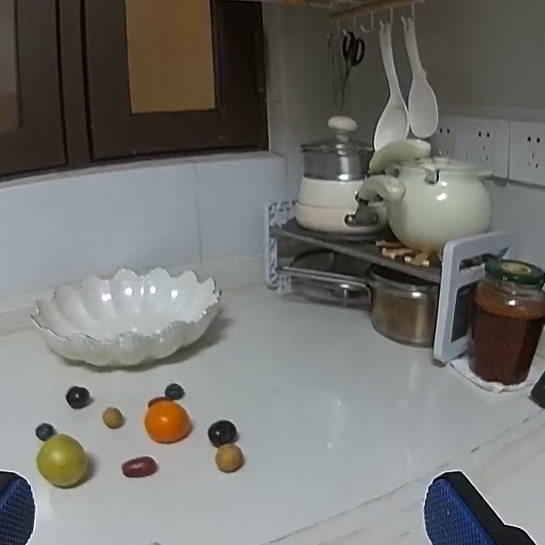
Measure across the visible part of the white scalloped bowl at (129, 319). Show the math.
Physical span ≈ 26.3 cm
Edge pixels: (43, 337), (219, 297)
Span in pixels = √((219 − 43)² + (337 − 297)²) = 180 px
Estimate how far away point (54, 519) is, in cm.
37.9
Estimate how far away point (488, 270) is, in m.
0.525
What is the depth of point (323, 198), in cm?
72.9
